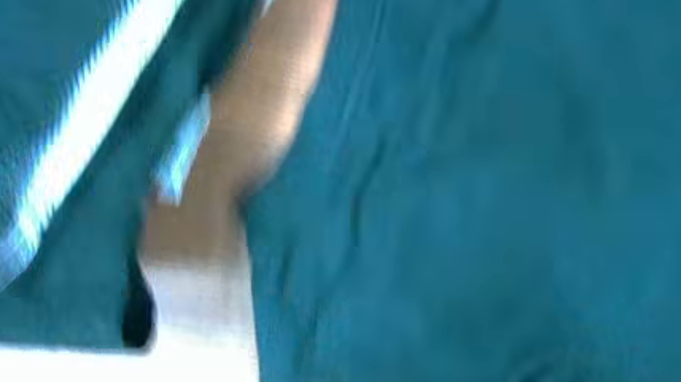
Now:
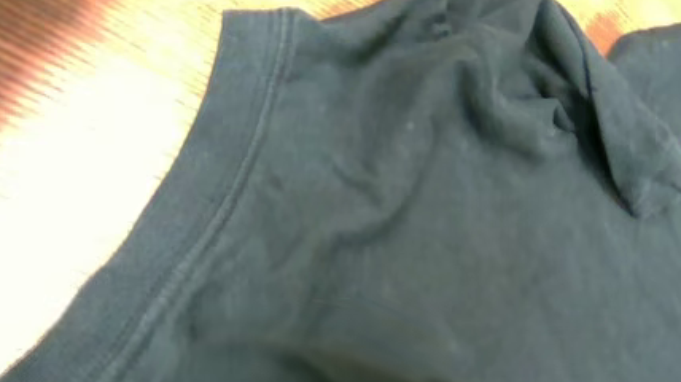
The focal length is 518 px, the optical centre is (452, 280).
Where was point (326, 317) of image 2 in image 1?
[475, 207]
